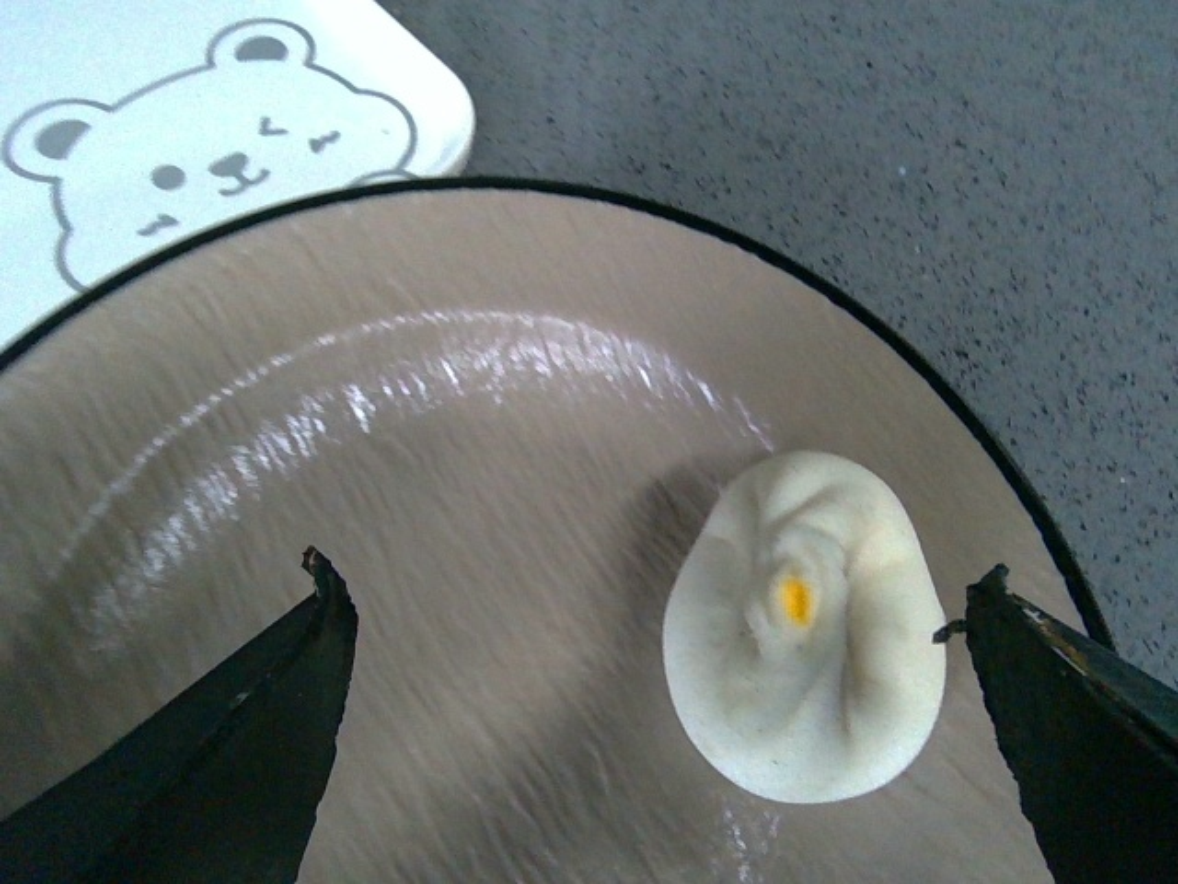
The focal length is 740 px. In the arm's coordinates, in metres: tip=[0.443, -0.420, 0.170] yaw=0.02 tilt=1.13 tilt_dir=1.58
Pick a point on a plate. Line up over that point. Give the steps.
Plate: pixel (461, 479)
Spot straight below the gripper: (622, 706)
Offset right in the image: about -0.035 m
Offset up in the image: about 0.046 m
Image right, in the arm's axes = (cos(yaw), sin(yaw)) = (cos(0.02), sin(0.02)) = (1.000, 0.020)
Image up, in the arm's axes = (-sin(yaw), cos(yaw)) = (-0.020, 1.000)
Move = offset right * image right + offset up * image up = -0.035 * (1.000, 0.020) + 0.046 * (-0.020, 1.000) = (-0.036, 0.045) m
Goal = tip + move = (0.443, -0.420) + (-0.036, 0.045) = (0.407, -0.375) m
Distance to move = sqrt((-0.036)^2 + 0.045^2) = 0.058 m
Lined up already (within 0.02 m)? 0.058 >= 0.02, so no
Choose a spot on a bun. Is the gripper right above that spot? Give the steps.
Bun: pixel (803, 627)
Spot straight below the gripper: (622, 706)
Offset right in the image: about 0.028 m
Offset up in the image: about 0.006 m
Image right, in the arm's axes = (cos(yaw), sin(yaw)) = (cos(0.02), sin(0.02)) = (1.000, 0.020)
Image up, in the arm's axes = (-sin(yaw), cos(yaw)) = (-0.020, 1.000)
Move = offset right * image right + offset up * image up = 0.028 * (1.000, 0.020) + 0.006 * (-0.020, 1.000) = (0.028, 0.007) m
Goal = tip + move = (0.443, -0.420) + (0.028, 0.007) = (0.471, -0.413) m
Distance to move = sqrt(0.028^2 + 0.007^2) = 0.029 m
Lined up (within 0.02 m)? 0.029 >= 0.02, so no
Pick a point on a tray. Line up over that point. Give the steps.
Tray: pixel (186, 166)
Spot straight below the gripper: (622, 706)
Offset right in the image: about -0.134 m
Offset up in the image: about 0.162 m
Image right, in the arm's axes = (cos(yaw), sin(yaw)) = (cos(0.02), sin(0.02)) = (1.000, 0.020)
Image up, in the arm's axes = (-sin(yaw), cos(yaw)) = (-0.020, 1.000)
Move = offset right * image right + offset up * image up = -0.134 * (1.000, 0.020) + 0.162 * (-0.020, 1.000) = (-0.137, 0.159) m
Goal = tip + move = (0.443, -0.420) + (-0.137, 0.159) = (0.306, -0.261) m
Distance to move = sqrt((-0.137)^2 + 0.159^2) = 0.210 m
Lined up already (within 0.02 m)? 0.210 >= 0.02, so no
